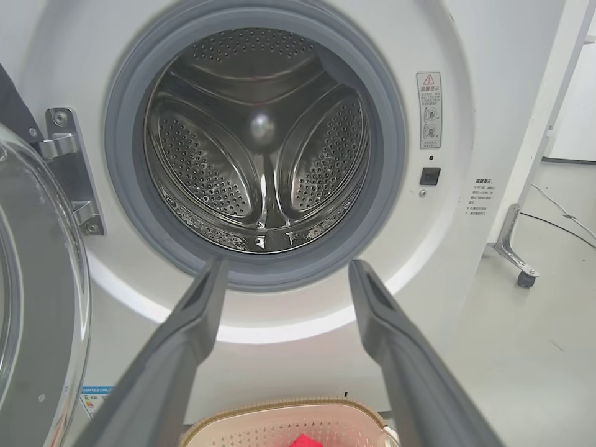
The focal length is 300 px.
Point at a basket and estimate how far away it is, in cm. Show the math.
Location: (339, 423)
Endpoints: (198, 422), (383, 422)
Apparent span = 383 - 198 = 185 px
Physical span ~ 24.1 cm
Depth = focal length * physical span / apparent span = 300 * 24.1 / 185 = 39.1 cm
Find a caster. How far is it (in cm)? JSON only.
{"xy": [526, 280], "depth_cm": 93.6}
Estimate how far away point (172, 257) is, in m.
0.37
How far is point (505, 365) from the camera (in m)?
0.66
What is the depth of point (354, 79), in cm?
30.8
